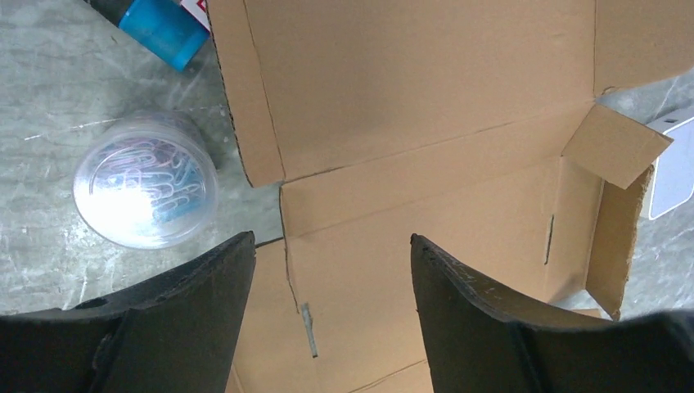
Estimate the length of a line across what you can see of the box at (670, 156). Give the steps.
Actual size ≈ 10.8 cm
Endpoints: (666, 212), (674, 111)
Size in pixels = √((674 - 666)² + (212 - 111)²) = 101 px
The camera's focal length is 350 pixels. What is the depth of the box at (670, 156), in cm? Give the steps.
Depth = focal length · actual size / size in pixels = 350 · 10.8 / 101 = 37.4 cm
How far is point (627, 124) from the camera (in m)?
0.27
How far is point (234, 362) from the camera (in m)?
0.27
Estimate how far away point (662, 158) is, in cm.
34.4
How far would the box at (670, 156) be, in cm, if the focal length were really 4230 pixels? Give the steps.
Depth = focal length · actual size / size in pixels = 4230 · 10.8 / 101 = 452.3 cm
